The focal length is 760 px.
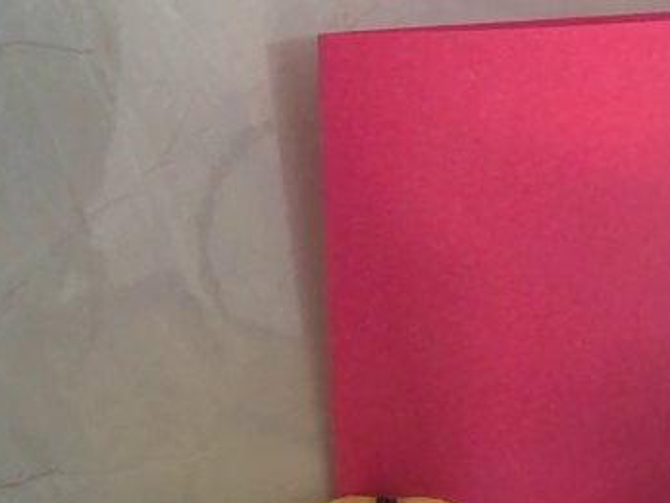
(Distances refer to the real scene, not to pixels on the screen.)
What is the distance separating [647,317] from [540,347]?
0.067 ft

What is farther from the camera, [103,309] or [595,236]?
[595,236]

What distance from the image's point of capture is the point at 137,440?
0.08m

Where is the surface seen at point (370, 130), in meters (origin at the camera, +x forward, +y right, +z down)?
(0.084, 0.004, -0.014)

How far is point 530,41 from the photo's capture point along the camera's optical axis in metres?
0.09

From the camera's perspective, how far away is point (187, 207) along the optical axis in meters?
0.08

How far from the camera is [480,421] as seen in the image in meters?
0.10

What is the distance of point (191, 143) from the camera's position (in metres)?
0.08

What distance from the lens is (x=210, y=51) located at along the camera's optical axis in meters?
0.08

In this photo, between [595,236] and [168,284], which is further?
[595,236]

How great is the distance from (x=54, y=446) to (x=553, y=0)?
0.252ft

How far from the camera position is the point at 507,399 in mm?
101

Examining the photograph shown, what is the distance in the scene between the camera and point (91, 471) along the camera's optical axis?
3.08 inches

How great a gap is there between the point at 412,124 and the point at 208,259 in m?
0.03

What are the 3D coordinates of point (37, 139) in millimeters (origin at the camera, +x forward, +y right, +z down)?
(71, -27, -10)
